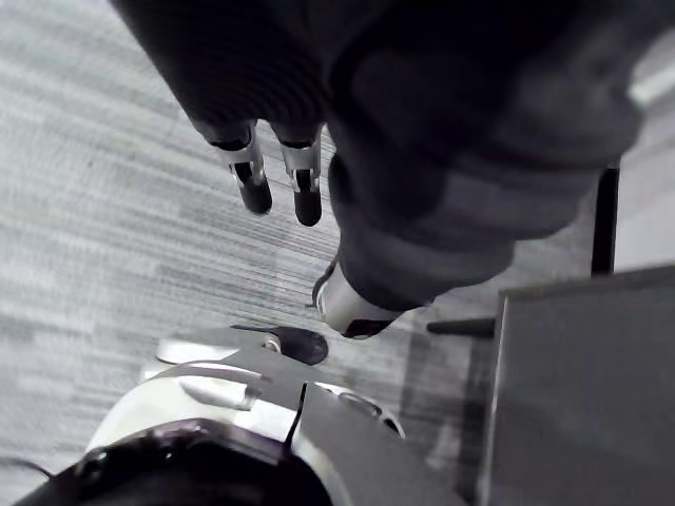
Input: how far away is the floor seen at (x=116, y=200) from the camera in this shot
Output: Estimated at 52.5 cm.
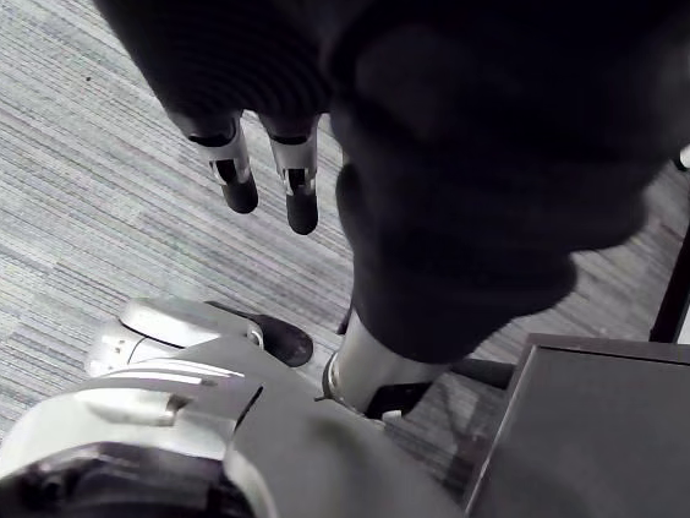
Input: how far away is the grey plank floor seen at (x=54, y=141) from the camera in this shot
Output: Estimated at 52.1 cm.
